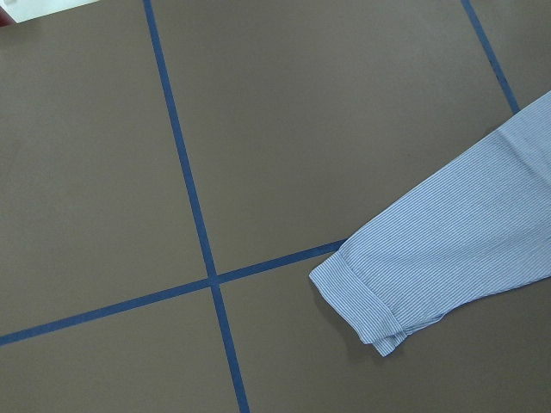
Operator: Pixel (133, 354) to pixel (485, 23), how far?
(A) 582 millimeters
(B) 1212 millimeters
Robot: A
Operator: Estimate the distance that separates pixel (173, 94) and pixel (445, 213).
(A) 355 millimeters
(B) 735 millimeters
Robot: A
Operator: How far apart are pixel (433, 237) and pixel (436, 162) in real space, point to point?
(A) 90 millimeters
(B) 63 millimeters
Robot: A
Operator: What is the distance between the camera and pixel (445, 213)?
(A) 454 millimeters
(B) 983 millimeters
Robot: A
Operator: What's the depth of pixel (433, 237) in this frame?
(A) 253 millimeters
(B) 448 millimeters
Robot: B
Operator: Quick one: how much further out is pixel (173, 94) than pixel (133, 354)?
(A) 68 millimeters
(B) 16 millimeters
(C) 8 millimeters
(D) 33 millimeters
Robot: A
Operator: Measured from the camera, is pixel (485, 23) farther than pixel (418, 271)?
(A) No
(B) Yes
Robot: B
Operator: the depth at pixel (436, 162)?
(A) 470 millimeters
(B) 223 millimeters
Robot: A
